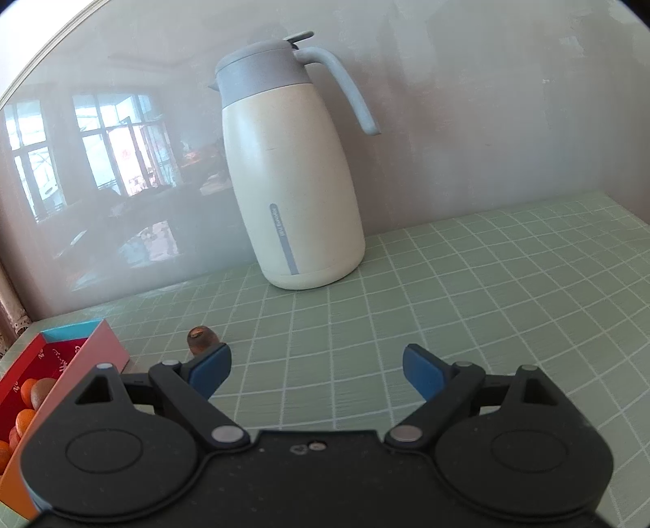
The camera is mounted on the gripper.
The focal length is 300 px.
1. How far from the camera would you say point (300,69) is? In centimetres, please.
24.4 centimetres.
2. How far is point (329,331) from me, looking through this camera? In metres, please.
0.257 metres.
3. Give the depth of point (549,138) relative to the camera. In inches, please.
13.3 inches.
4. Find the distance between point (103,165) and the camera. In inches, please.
15.1 inches.
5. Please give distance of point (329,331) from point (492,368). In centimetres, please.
13.6 centimetres.
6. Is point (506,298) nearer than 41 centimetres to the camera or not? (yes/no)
Yes.
